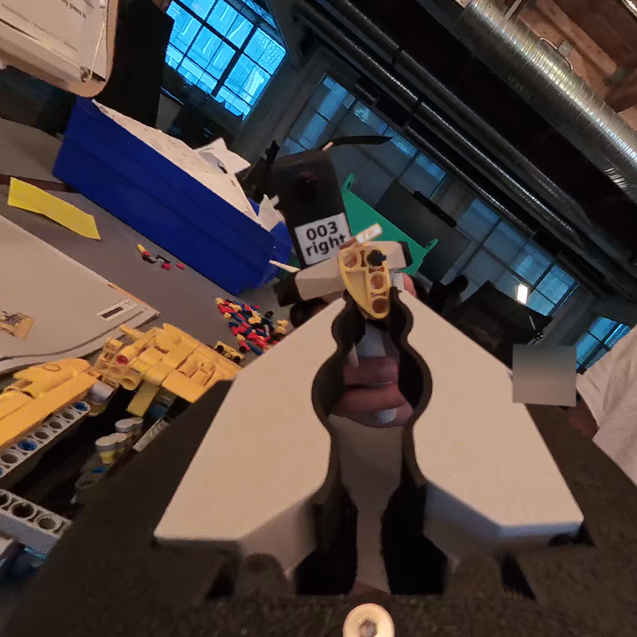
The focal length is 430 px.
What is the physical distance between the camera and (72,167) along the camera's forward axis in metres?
0.58

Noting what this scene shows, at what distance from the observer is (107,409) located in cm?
24.6

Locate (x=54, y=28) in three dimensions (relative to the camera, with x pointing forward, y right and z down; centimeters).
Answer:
(40.1, -21.3, -23.9)

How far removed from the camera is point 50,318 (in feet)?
1.05

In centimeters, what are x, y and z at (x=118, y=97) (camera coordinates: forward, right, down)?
(140.2, -57.5, -65.2)

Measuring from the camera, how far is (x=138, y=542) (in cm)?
6.6

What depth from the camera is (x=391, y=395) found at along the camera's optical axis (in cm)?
27.1

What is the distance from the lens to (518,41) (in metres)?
3.13

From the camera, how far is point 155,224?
0.59 meters

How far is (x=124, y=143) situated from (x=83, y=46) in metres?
0.13

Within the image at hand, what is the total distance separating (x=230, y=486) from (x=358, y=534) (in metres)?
0.27

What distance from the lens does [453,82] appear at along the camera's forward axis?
486.0 cm

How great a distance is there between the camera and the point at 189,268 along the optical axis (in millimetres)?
599

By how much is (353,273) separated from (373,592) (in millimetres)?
227

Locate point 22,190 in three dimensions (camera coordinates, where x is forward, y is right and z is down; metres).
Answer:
(0.486, -0.291, -0.127)
